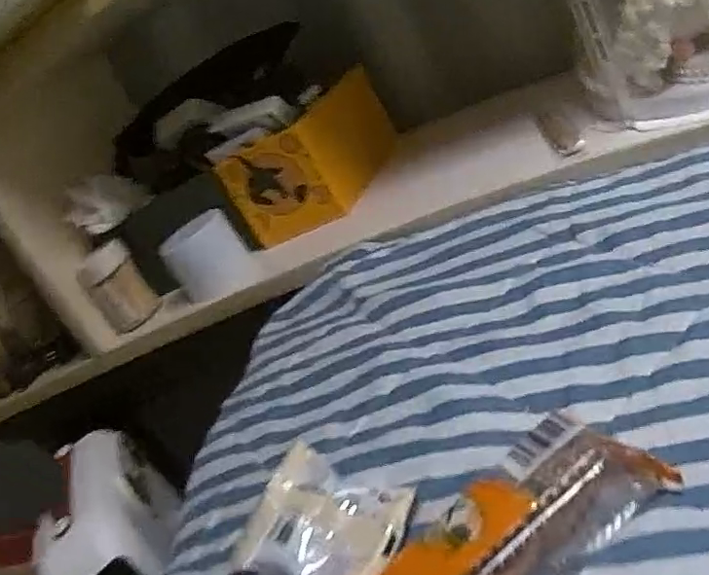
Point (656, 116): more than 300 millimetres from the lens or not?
yes
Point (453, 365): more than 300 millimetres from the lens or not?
yes
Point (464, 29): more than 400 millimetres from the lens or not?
yes
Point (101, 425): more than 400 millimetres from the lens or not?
yes
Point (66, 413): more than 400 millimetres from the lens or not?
yes
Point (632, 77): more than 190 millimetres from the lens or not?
yes
